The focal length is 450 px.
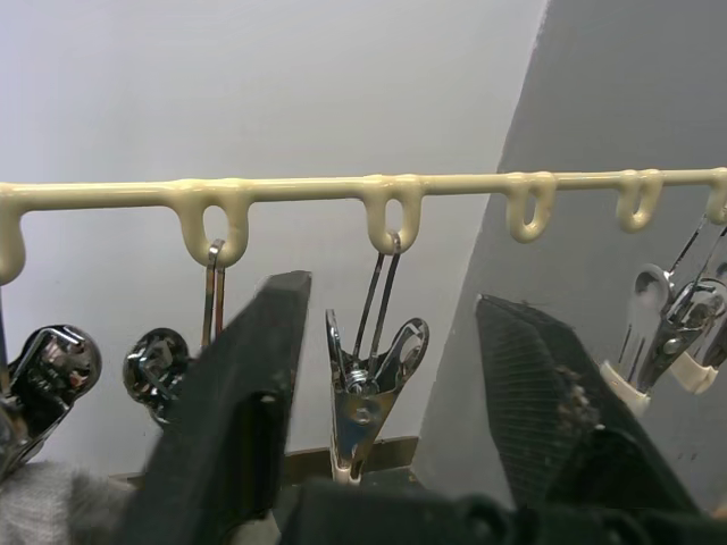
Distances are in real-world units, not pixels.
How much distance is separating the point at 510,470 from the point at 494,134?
84.8 centimetres

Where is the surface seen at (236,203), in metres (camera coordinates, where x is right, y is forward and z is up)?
(-0.038, 0.131, 0.020)

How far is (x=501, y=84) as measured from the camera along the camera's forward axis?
810mm

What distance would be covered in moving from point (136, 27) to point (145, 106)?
0.323 ft

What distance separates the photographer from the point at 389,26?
2.282ft

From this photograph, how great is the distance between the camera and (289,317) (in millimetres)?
78

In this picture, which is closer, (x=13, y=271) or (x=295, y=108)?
(x=13, y=271)

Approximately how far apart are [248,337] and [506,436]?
0.166 feet

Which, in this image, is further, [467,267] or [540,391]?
[467,267]

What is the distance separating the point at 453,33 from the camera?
74.1 cm

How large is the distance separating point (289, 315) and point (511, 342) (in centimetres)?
4.4

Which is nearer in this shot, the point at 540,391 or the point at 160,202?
the point at 540,391

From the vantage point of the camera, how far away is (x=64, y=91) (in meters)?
0.584

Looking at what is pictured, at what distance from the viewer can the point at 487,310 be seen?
105mm

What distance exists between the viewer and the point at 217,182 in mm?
131

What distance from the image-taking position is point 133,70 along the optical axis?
60.3 cm

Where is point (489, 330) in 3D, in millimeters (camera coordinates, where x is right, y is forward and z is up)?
(28, 102, -13)

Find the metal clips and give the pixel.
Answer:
(366, 392)
